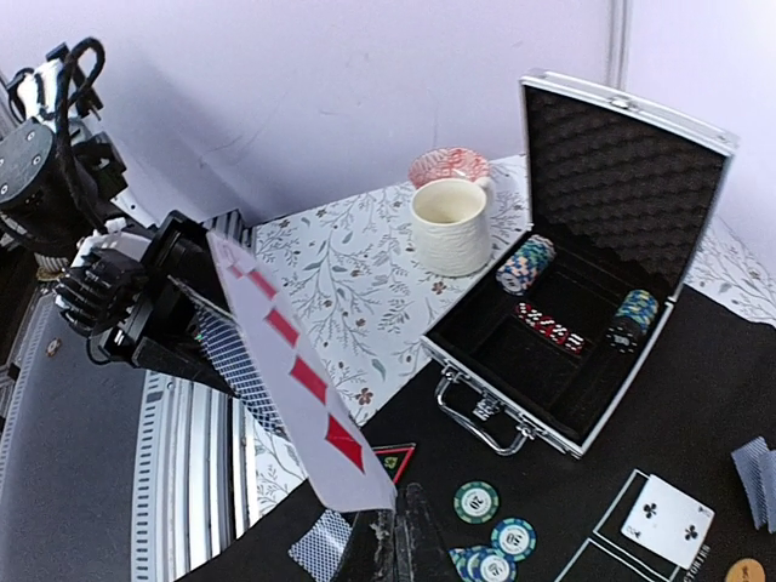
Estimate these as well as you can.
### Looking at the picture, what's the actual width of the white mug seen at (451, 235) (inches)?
~3.5 in.

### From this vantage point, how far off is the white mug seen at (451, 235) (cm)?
~45.9 cm.

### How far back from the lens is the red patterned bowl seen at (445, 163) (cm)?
~60.1 cm.

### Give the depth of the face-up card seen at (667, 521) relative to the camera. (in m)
~0.275 m.

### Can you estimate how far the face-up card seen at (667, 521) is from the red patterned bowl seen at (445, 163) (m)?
~0.543 m.

